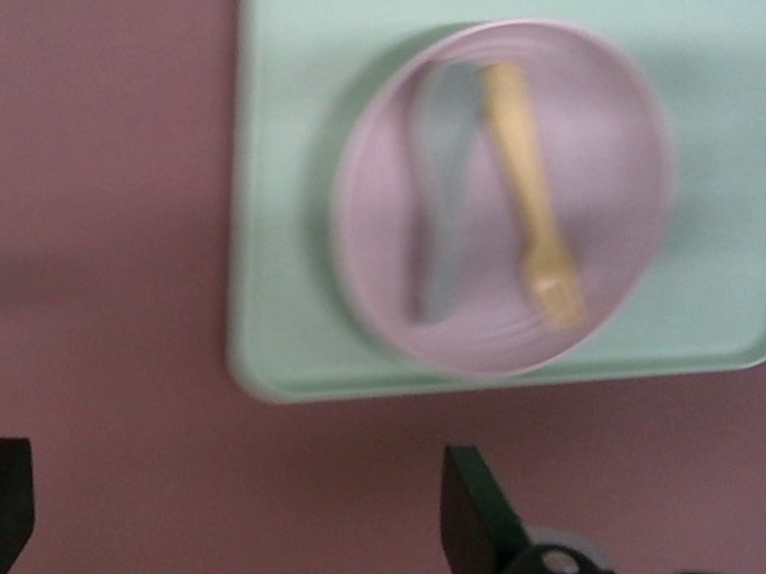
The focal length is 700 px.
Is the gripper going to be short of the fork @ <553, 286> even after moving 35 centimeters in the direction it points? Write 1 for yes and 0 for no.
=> 0
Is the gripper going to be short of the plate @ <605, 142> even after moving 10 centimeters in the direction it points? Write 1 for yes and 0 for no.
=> 1
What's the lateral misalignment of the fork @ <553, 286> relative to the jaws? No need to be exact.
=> right: 16 centimeters
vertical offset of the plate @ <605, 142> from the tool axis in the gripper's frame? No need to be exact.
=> up: 9 centimeters
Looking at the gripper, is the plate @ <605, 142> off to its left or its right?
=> right
